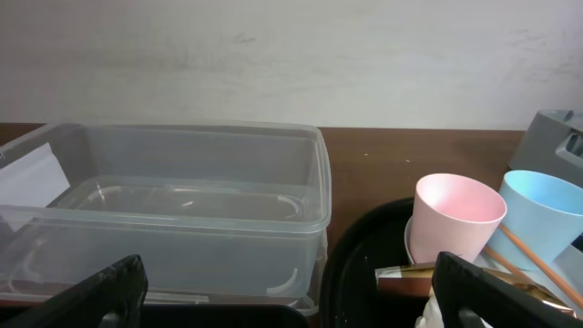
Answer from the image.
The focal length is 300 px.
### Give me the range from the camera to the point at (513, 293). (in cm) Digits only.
6.6

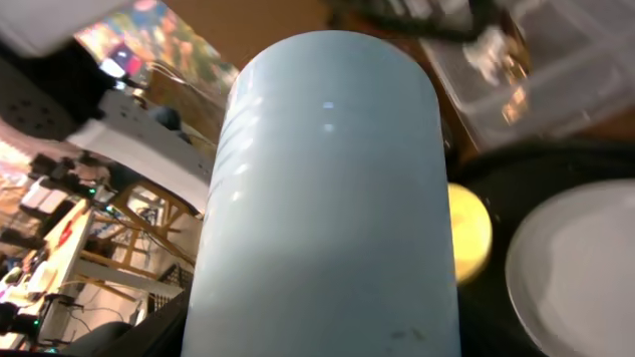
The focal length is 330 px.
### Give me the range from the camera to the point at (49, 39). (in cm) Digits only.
26.4

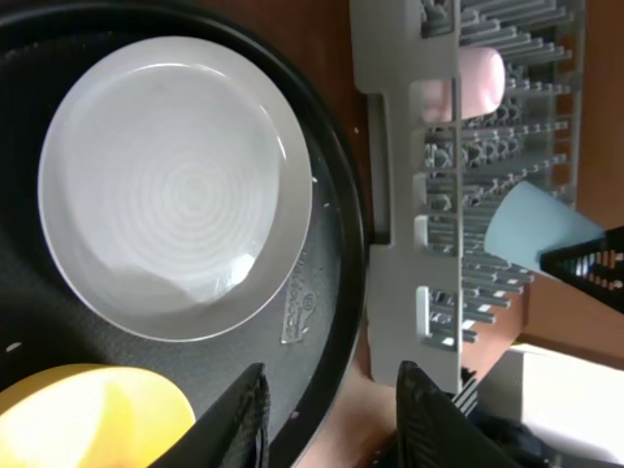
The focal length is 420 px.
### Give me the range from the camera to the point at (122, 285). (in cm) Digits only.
25.6

